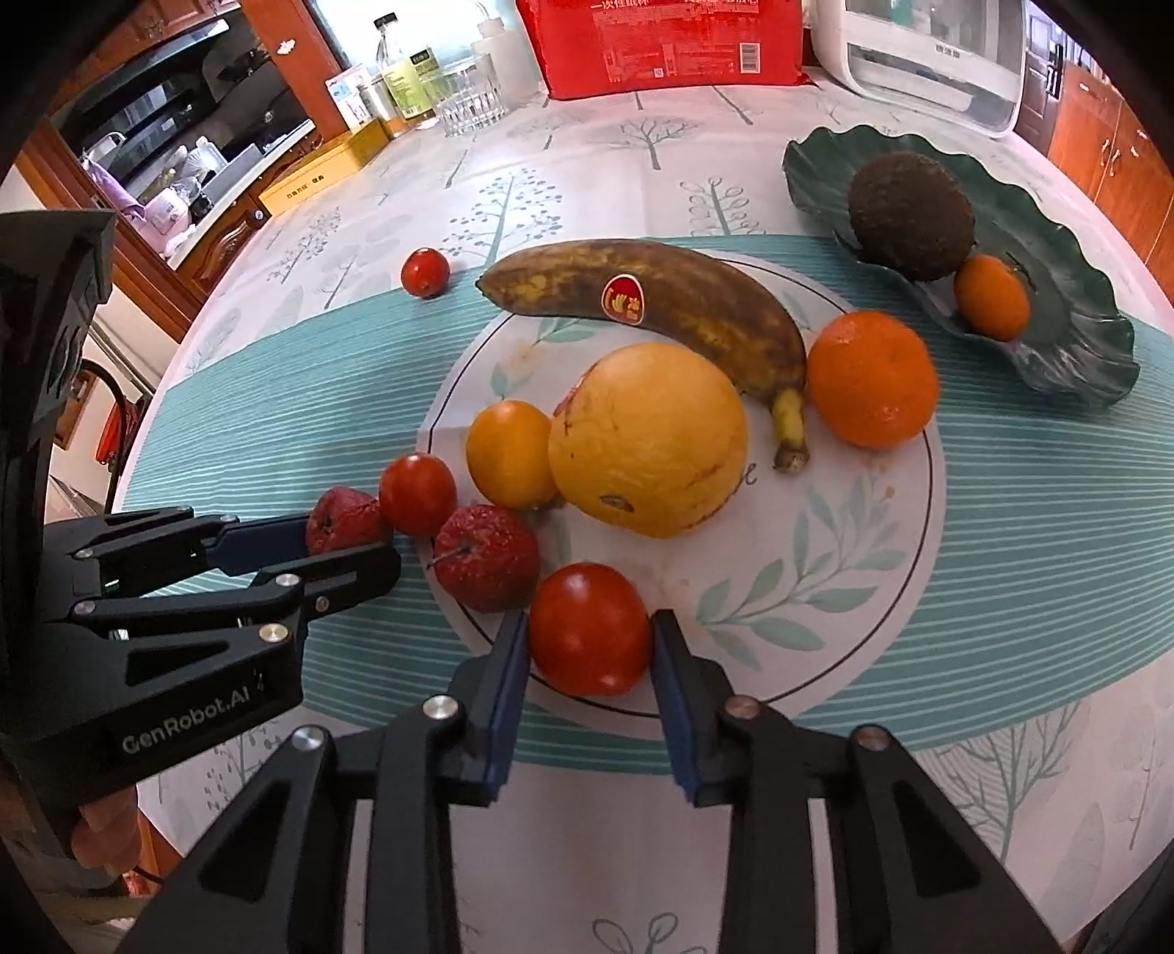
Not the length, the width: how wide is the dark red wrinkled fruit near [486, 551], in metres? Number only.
0.031
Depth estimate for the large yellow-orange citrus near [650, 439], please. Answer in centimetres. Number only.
10.3
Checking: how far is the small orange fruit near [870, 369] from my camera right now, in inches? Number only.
4.3
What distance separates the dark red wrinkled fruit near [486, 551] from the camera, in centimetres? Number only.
12.2
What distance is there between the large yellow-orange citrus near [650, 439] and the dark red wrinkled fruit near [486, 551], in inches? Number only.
2.1
